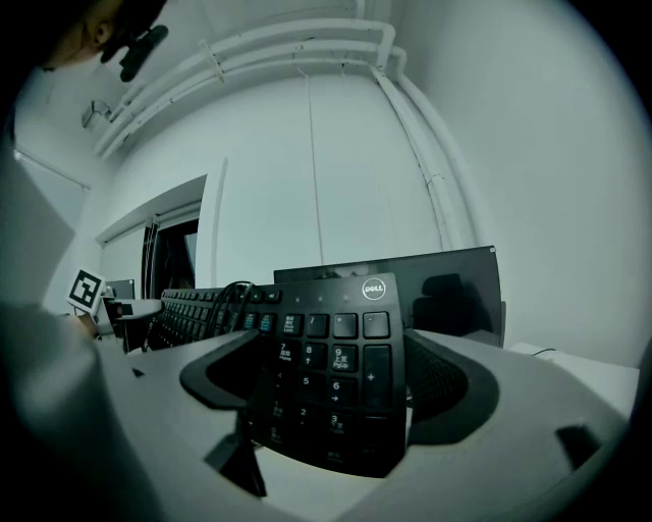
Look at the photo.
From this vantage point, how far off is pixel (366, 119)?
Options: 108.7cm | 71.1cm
71.1cm
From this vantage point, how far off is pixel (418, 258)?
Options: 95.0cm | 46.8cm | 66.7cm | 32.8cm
32.8cm
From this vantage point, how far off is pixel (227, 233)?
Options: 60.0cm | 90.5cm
60.0cm
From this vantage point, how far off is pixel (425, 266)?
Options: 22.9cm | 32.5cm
32.5cm
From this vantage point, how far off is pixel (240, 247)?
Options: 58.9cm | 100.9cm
58.9cm
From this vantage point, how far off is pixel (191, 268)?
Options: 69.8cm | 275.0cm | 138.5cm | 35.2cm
69.8cm
